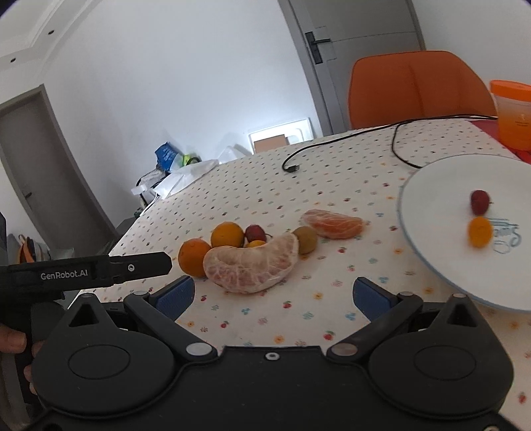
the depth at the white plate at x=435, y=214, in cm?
Approx. 19.3 centimeters.
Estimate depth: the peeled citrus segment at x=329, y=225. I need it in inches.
Approx. 9.2 inches.
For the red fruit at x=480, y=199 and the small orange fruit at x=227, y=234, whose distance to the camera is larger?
The small orange fruit.
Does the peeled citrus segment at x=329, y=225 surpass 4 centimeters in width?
No.
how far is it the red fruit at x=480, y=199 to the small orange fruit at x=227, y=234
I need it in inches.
Approx. 10.2 inches.
